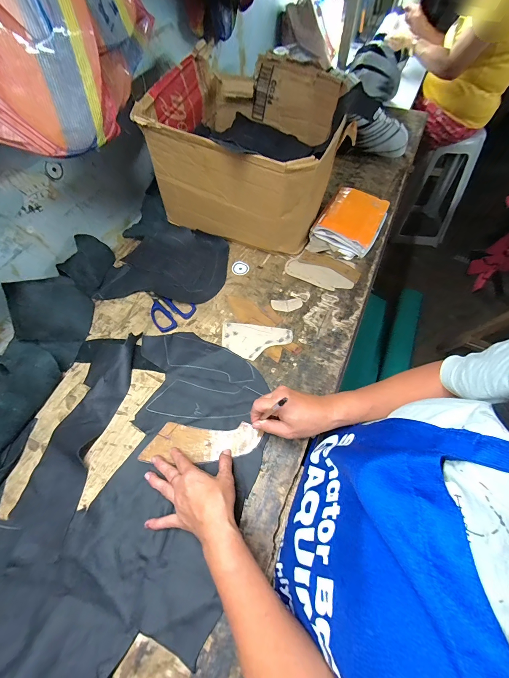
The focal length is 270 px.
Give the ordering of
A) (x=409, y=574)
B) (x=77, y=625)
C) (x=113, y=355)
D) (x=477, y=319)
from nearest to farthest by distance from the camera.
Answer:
(x=409, y=574) < (x=77, y=625) < (x=113, y=355) < (x=477, y=319)

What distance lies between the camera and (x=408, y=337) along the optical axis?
55.35 inches

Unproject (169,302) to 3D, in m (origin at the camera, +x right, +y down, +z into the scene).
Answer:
(-0.179, -0.077, 0.566)

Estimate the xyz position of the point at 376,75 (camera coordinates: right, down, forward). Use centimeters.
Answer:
(42.9, -92.3, 94.2)

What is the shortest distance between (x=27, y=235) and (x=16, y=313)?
6.08 inches

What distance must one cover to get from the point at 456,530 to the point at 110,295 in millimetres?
654

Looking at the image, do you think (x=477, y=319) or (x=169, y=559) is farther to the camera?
(x=477, y=319)

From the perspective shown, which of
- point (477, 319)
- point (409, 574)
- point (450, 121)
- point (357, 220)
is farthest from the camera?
point (477, 319)

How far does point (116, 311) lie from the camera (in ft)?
1.880

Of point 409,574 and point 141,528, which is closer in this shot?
point 409,574

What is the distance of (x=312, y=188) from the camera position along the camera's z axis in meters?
0.506

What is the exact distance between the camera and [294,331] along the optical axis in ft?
1.745

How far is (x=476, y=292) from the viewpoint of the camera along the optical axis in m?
1.479

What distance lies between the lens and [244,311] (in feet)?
1.838

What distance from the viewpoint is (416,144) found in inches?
35.36

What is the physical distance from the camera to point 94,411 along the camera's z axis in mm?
457

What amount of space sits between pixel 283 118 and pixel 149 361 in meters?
0.718

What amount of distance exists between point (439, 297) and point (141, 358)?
158.1cm

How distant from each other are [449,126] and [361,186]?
84.7 centimetres

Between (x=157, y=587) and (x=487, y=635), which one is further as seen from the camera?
(x=157, y=587)

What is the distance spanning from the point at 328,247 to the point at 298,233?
0.306 ft

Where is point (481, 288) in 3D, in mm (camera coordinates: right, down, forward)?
(1236, -277, 1466)

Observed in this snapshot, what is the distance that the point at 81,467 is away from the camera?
1.351 feet
